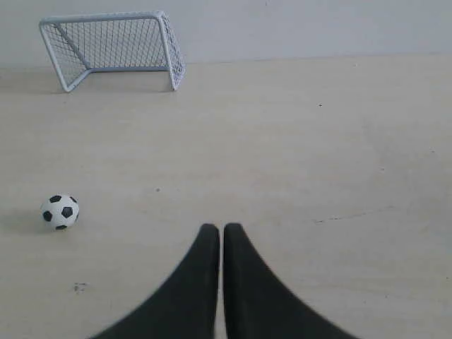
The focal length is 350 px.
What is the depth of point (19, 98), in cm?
62.9
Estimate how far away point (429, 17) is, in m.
0.599
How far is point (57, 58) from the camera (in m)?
0.619
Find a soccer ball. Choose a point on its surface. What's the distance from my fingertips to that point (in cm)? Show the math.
Where the fingertips would meet: at (223, 247), depth ≈ 12.0 cm
Soccer ball: at (60, 210), depth ≈ 33.5 cm
Forward = object depth - fingertip depth = 33.5 - 12.0 = 21.5 cm
Right of the fingertips ≈ -15.6 cm
Down from the fingertips ≈ 2.1 cm
Total distance = √(forward² + right² + down²) = √(21.5² + (-15.6)² + 2.1²) = 26.6 cm
